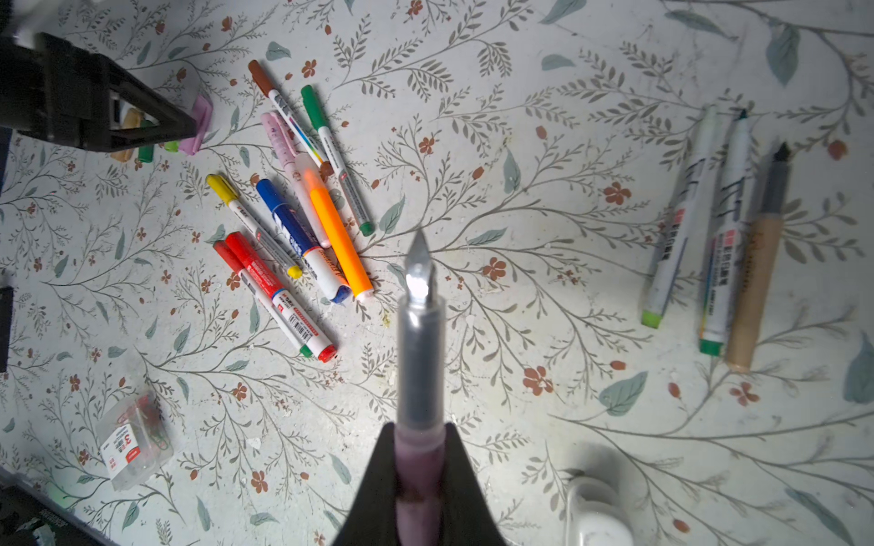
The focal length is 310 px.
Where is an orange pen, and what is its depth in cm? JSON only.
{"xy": [347, 255], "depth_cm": 24.3}
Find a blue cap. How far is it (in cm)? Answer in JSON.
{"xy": [265, 186], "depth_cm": 26.9}
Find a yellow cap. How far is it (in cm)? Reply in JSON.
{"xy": [220, 184], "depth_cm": 29.5}
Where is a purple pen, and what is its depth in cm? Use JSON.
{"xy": [420, 429], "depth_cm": 6.8}
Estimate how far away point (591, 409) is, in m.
0.194
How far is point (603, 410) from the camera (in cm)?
19.2
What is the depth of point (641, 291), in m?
0.192
